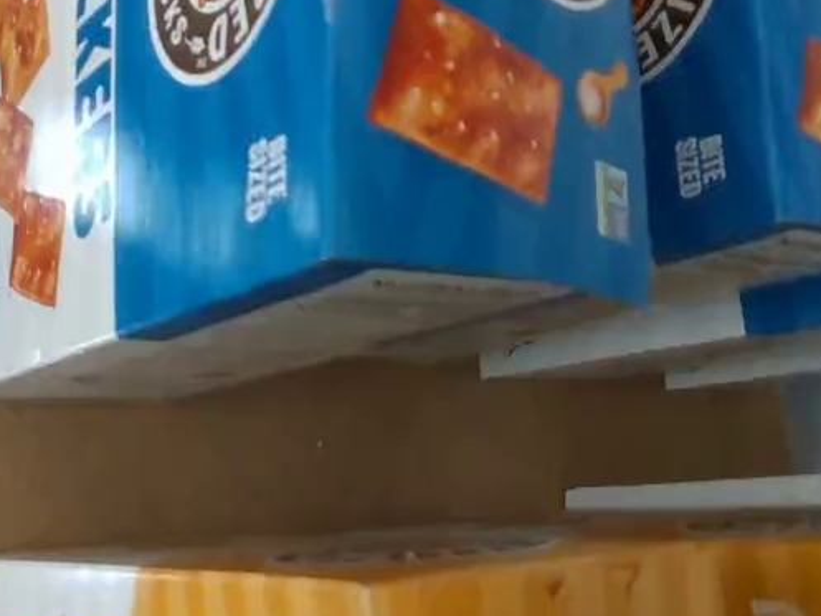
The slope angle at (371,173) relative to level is 17°.
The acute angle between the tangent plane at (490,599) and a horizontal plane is 9°.
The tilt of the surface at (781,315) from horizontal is 86°.
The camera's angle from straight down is 40°.
